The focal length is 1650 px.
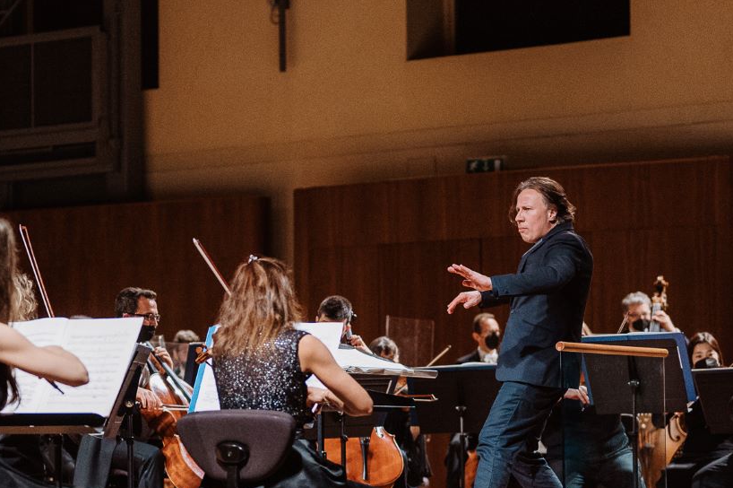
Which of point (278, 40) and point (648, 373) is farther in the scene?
point (278, 40)

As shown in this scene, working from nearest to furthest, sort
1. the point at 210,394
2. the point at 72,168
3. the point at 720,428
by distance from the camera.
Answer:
the point at 210,394 < the point at 720,428 < the point at 72,168

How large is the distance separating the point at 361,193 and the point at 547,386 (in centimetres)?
626

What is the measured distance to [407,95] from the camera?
39.3 feet

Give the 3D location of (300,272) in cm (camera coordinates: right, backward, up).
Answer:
(-48, -1214, -21)

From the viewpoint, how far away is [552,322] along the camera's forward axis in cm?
575

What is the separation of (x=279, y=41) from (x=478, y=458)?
706cm

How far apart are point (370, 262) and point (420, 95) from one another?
1.25 meters

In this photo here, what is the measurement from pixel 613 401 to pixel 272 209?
6.73 m

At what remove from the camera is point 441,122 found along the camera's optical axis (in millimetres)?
11839

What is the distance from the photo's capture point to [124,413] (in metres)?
5.45

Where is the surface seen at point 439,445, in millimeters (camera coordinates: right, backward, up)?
(508, -11412, -1398)

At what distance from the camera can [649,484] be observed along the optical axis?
8.50 m

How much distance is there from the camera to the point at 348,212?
12.0 m

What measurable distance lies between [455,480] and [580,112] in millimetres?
3055

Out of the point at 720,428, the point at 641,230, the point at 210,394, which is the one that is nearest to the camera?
the point at 210,394

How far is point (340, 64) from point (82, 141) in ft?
6.96

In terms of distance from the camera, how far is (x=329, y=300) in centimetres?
798

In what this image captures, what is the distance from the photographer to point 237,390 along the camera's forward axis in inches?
183

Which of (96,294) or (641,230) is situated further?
(96,294)

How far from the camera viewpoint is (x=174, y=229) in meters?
12.5

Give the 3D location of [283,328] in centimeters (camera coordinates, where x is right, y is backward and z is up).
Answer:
(-23, -465, -24)
